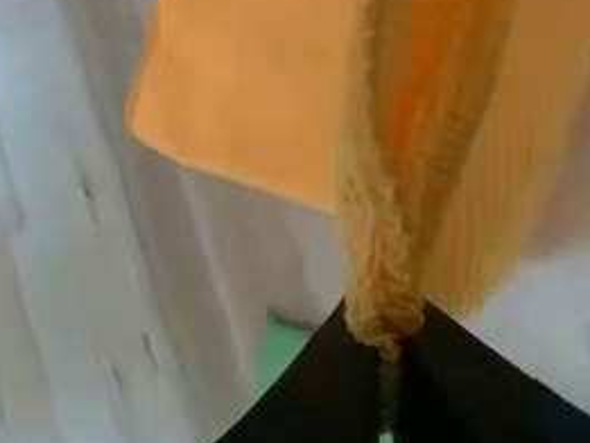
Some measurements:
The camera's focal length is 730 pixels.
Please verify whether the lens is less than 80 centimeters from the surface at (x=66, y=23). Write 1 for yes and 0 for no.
1

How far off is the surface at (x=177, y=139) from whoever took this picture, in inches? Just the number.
11.4

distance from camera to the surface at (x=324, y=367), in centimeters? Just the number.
8.0

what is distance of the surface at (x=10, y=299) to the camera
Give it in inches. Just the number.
15.2

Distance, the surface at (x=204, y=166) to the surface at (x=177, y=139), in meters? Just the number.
0.018

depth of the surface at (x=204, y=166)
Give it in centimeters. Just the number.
28.4

